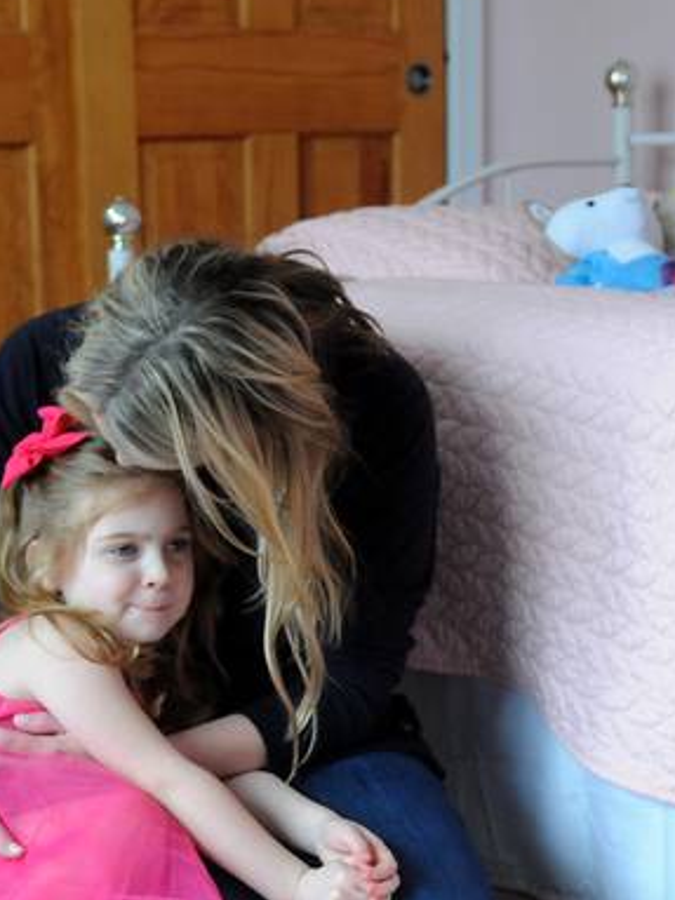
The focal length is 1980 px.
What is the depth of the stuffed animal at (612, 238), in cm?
246.9
